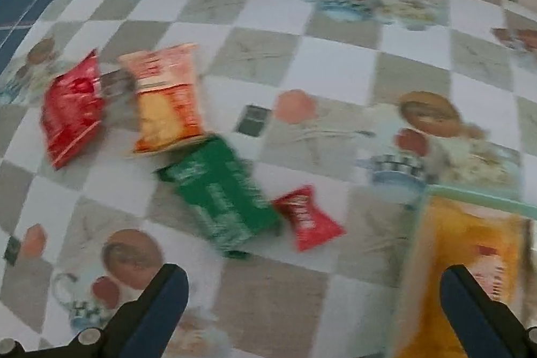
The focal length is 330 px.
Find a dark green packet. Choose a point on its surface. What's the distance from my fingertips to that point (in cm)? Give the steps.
Where the fingertips would meet: at (310, 262), depth ≈ 13.1 cm
Dark green packet: at (210, 177), depth ≈ 19.4 cm
Forward = object depth − fingertip depth = 19.4 − 13.1 = 6.3 cm
Right of the fingertips ≈ -6.1 cm
Down from the fingertips ≈ -3.4 cm
Straight-line distance = √(forward² + right² + down²) = √(6.3² + (-6.1)² + (-3.4)²) = 9.4 cm
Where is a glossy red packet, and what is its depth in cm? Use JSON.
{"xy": [73, 104], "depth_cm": 20.2}
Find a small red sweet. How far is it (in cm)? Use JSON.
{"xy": [314, 228], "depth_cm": 18.9}
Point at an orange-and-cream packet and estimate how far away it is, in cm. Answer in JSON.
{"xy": [165, 75], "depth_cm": 21.1}
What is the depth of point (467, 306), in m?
0.087
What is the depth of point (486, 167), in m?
0.225
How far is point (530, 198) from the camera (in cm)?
21.6
